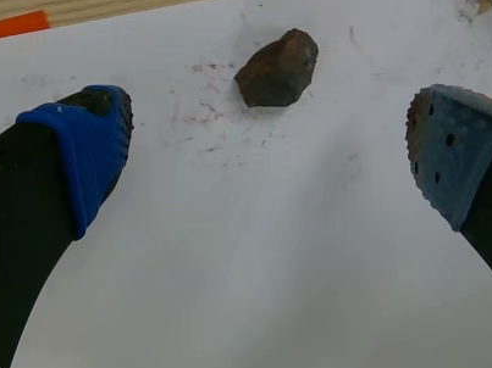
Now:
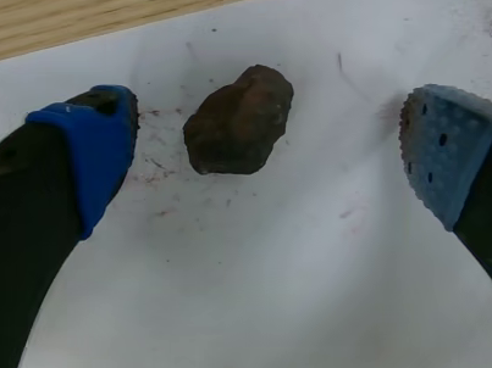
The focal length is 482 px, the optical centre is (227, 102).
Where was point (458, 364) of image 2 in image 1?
[442, 300]
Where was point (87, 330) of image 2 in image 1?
[137, 255]
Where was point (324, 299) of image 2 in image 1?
[333, 232]
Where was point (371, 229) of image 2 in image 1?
[372, 171]
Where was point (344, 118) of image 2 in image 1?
[353, 78]
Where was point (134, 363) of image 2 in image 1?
[173, 289]
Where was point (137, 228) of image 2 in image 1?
[189, 161]
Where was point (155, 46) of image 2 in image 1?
[218, 14]
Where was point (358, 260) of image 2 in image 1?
[361, 198]
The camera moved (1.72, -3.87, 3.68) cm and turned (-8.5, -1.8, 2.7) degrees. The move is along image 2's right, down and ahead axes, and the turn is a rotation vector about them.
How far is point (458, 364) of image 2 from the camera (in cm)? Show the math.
Match in image 1: (442, 300)
Lens distortion: too large to triangulate
Depth by eye ≈ 14.9 cm
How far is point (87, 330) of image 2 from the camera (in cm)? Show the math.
Match in image 1: (137, 255)
Lens distortion: small
Corrected for the turn = (137, 255) rotated by (8.5, 1.8, -2.7) degrees = (161, 182)
Parallax in y = 182 - 330 = -148 px
Pixels from centre = 182 - 102 = 80 px
Depth = (focal length · move down - pixels from centre · move ahead) / parallax = (482 · (-3.87) - 80 · 3.68) / (-148) = (-1865.34 - 294.4) / (-148) = -2159.74 / (-148) = 14.6 cm
